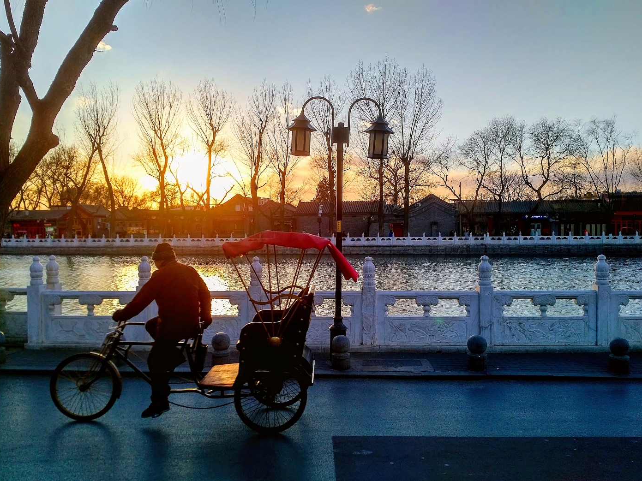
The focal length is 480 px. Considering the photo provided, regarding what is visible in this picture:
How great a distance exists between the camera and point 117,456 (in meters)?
3.81

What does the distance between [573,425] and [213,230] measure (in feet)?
166

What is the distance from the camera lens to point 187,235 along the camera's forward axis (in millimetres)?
47457

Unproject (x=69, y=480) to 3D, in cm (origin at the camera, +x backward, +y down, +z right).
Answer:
(-341, 172, -180)

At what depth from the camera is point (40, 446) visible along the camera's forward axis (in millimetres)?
3998

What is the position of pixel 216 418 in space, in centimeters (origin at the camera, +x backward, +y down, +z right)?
(-469, 175, -103)

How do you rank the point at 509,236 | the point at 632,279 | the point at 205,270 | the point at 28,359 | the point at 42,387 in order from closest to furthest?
the point at 42,387 < the point at 28,359 < the point at 632,279 < the point at 205,270 < the point at 509,236

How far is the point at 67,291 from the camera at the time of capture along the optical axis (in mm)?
7330

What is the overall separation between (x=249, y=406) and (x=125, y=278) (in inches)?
803

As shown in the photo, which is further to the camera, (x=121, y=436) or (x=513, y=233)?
(x=513, y=233)

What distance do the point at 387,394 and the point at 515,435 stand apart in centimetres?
155

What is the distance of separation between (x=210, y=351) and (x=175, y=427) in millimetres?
3051

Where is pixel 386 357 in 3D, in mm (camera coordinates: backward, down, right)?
(-7014, 1722, 966)

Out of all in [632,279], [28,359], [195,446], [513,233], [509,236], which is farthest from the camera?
[513,233]

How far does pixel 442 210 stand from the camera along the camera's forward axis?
49201mm

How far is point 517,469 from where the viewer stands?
3603 mm

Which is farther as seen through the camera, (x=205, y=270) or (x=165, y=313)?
(x=205, y=270)

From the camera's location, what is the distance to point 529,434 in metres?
4.28

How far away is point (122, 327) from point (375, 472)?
2690 mm

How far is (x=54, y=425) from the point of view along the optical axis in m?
4.46

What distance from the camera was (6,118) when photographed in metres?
7.35

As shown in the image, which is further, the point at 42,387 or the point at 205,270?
the point at 205,270

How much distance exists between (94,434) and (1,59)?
619cm
